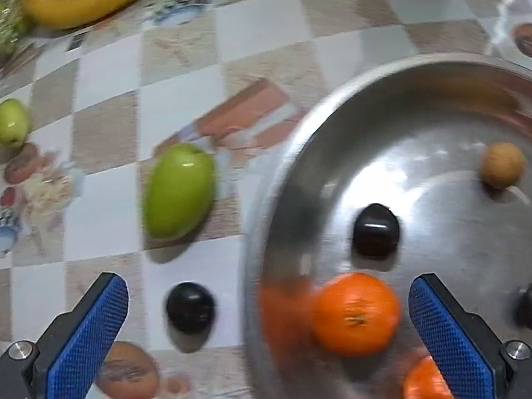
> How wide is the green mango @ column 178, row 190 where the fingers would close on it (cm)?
~4.0cm.
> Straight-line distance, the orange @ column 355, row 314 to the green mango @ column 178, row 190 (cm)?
~10.7cm.
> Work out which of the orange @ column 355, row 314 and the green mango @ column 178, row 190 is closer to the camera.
The orange.
